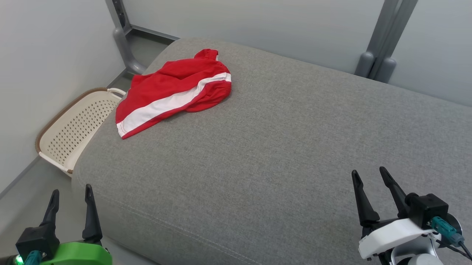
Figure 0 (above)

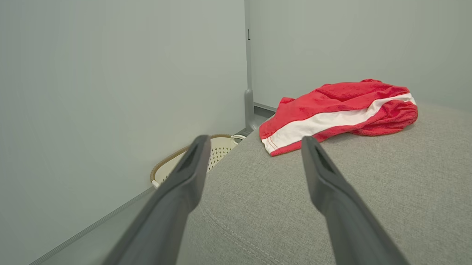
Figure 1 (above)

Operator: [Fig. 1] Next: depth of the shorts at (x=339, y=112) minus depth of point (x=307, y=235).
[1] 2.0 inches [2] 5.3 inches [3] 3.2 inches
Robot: [2] 5.3 inches
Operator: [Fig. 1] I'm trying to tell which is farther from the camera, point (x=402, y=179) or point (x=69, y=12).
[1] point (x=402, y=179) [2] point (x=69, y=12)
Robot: [2] point (x=69, y=12)
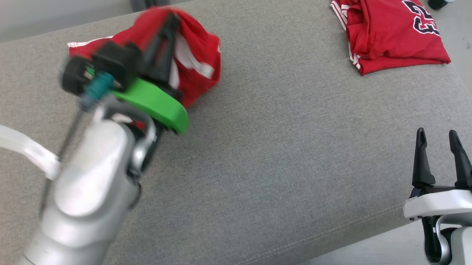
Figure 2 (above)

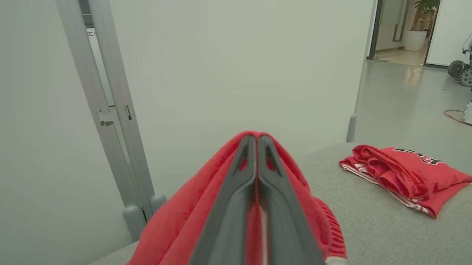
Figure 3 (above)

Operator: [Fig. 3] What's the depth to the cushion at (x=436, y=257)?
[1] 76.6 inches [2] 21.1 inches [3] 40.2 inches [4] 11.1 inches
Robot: [4] 11.1 inches
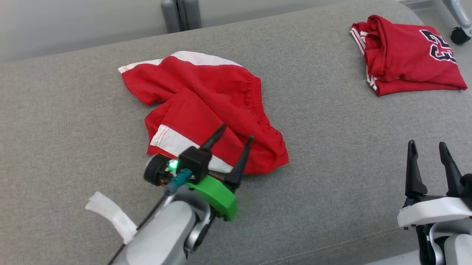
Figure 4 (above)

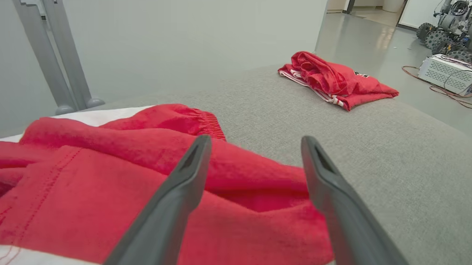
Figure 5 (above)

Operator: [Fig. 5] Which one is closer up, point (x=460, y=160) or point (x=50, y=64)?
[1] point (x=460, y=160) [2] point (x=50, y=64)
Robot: [1] point (x=460, y=160)
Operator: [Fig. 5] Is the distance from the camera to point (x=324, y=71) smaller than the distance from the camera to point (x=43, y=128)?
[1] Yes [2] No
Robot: [2] No
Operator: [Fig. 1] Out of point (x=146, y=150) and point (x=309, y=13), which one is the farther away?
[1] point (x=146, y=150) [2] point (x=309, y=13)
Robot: [2] point (x=309, y=13)
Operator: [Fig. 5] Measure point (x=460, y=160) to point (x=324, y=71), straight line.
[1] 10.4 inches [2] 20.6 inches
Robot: [1] 10.4 inches
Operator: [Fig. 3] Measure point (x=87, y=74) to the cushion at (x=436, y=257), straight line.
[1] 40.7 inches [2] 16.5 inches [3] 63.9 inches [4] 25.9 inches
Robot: [4] 25.9 inches
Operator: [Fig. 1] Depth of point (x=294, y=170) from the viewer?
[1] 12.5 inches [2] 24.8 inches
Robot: [1] 12.5 inches
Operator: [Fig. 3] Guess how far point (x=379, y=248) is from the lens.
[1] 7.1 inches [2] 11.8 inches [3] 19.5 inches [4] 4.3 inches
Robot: [2] 11.8 inches
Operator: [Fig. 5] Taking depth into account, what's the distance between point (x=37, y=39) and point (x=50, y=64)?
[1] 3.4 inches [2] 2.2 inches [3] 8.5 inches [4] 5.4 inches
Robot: [2] 2.2 inches
